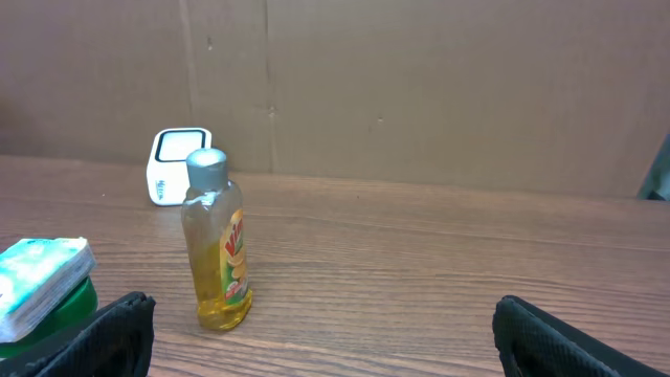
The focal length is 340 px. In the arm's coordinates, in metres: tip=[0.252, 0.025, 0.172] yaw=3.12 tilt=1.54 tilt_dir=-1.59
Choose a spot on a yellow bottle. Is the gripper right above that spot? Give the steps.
Yellow bottle: pixel (213, 224)
Spot straight below the gripper: below the picture
Gap right in the picture ≈ -0.095 m
Gap up in the picture ≈ 0.163 m
Picture right, in the arm's axes = (cos(yaw), sin(yaw)) = (cos(3.12), sin(3.12)) = (-1.000, 0.022)
Picture up, in the arm's axes = (-sin(yaw), cos(yaw)) = (-0.022, -1.000)
Move = gap right * picture right + gap up * picture up = -0.095 * (-1.000, 0.022) + 0.163 * (-0.022, -1.000) = (0.091, -0.165) m
Target = tip + move = (0.252, 0.025) + (0.091, -0.165) = (0.343, -0.140) m
Length of the move = sqrt(0.091^2 + (-0.165)^2) = 0.188 m
Lined up (within 0.02 m)? 0.188 >= 0.02, so no
